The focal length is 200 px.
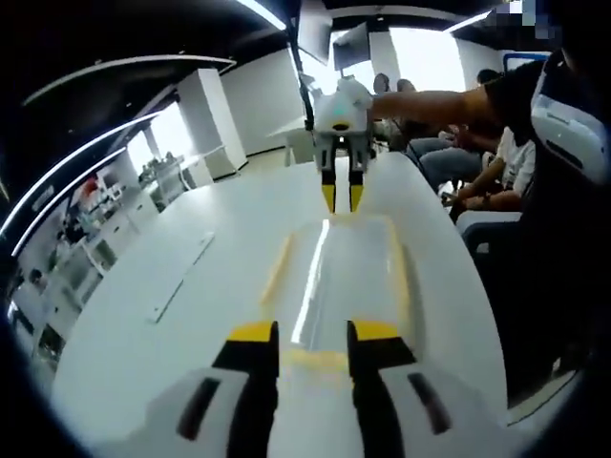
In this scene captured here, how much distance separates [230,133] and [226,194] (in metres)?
4.04

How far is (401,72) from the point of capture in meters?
3.17

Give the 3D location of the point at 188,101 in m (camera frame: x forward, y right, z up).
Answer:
(3.169, -2.657, 2.792)

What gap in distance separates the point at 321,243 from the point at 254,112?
16.871 feet

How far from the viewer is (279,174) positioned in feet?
2.60

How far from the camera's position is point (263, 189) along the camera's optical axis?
698 millimetres

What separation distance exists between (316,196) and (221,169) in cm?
403.3

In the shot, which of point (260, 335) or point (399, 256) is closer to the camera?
point (260, 335)

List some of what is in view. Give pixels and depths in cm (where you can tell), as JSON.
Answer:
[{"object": "thin strip", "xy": [181, 277], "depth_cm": 39.9}, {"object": "table", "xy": [173, 324], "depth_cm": 28.6}, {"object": "end latch", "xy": [315, 361], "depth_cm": 20.6}, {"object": "clear storage box", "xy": [334, 277]}]

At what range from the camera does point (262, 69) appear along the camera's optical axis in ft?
12.05

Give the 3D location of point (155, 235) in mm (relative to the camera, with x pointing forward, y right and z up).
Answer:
(666, -650, -28)

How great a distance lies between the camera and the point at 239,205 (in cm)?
63.2

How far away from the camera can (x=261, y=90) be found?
4.00 m

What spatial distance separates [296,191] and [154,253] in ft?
1.77

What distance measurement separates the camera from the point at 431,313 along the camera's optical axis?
0.21 meters

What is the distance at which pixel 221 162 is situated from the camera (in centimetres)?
381.2

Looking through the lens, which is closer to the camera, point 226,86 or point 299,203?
point 299,203

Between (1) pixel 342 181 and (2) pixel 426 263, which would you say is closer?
(2) pixel 426 263
